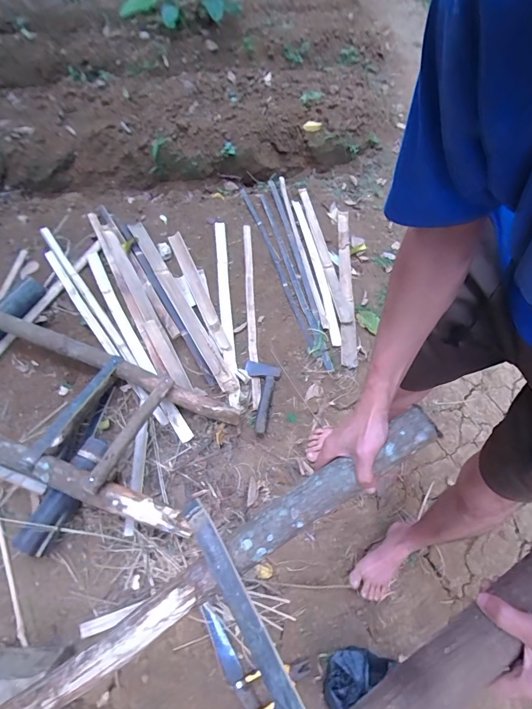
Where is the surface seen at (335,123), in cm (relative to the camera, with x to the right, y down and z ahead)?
(44.5, -147.6, 230.0)

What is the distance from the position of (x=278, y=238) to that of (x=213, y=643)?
1539mm

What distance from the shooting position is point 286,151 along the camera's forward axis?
233.1cm

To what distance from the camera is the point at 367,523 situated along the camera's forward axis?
3.488ft

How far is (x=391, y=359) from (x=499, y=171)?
246 millimetres

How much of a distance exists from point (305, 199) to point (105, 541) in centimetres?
180.0

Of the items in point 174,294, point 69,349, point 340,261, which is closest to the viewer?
point 69,349

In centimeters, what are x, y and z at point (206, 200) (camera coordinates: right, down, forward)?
(-32.6, -83.9, 196.2)

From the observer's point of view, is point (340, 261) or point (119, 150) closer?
point (340, 261)

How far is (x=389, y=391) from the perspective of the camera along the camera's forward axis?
468 millimetres

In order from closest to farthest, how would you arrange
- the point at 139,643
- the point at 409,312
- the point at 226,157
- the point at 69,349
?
the point at 409,312 → the point at 139,643 → the point at 69,349 → the point at 226,157

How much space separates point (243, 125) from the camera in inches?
92.77

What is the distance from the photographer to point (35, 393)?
1235 mm

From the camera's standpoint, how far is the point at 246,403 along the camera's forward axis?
1.225 m

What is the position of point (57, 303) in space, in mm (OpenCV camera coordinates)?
(-822, -201, 1418)

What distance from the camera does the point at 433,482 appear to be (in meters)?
1.115

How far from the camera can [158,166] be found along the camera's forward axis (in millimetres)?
2336

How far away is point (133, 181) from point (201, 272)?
3.965ft

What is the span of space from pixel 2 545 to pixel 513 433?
4.109ft

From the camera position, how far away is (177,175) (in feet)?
7.753

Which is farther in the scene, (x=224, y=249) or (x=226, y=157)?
(x=226, y=157)

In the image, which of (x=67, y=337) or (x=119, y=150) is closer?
(x=67, y=337)

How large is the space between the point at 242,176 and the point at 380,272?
1317 mm
